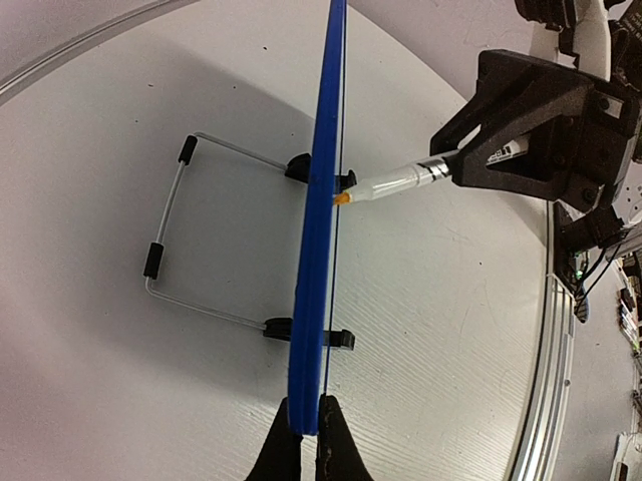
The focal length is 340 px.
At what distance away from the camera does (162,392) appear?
212mm

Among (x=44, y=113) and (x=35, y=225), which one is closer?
(x=35, y=225)

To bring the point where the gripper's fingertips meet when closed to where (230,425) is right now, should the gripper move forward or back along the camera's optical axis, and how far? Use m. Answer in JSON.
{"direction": "forward", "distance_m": 0.129}

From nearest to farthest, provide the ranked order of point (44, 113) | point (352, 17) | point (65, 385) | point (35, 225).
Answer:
point (65, 385), point (35, 225), point (44, 113), point (352, 17)

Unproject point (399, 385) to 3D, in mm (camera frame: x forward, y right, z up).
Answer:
(295, 82, -143)

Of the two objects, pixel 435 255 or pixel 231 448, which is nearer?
pixel 231 448

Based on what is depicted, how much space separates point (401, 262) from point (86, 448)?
33.5 cm

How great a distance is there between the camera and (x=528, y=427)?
0.336 metres

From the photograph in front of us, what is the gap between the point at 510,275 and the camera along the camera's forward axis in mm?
438

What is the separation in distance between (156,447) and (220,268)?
0.150 metres

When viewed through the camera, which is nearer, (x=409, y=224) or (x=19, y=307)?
(x=19, y=307)

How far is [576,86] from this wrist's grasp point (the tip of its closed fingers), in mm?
170

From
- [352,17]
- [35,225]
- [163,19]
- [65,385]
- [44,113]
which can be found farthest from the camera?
[352,17]

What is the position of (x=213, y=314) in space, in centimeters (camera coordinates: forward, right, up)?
(25.1, -7.6, -6.1)

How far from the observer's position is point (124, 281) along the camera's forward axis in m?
0.231

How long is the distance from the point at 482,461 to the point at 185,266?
0.378 meters

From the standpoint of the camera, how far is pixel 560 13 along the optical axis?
103 millimetres

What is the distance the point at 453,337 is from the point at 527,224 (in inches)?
12.05

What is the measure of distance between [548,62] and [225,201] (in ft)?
0.869

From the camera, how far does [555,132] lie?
5.36 inches

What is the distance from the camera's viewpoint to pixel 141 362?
21.4 centimetres

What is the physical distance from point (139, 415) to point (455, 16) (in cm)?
73.6

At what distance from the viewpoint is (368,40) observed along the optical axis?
52.9cm

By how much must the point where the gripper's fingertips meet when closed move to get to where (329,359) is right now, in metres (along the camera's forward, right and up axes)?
(0.184, 0.014, -0.054)

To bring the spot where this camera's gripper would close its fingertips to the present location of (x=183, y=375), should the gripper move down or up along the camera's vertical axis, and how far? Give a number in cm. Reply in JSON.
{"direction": "down", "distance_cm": 5.1}

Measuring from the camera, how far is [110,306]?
8.64 inches

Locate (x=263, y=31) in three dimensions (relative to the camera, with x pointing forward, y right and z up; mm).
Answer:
(419, -69, 285)
